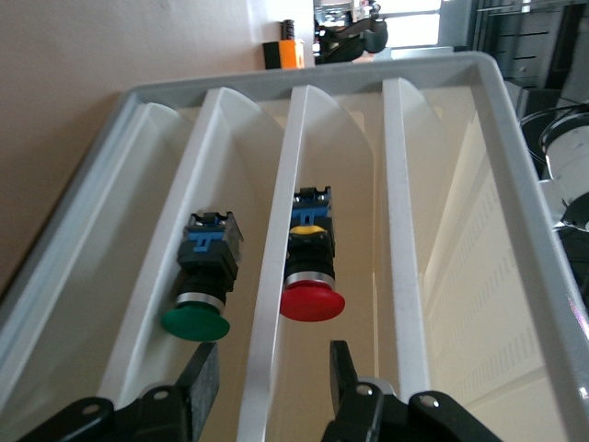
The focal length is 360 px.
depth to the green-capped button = 20.4 cm
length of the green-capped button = 3.8 cm
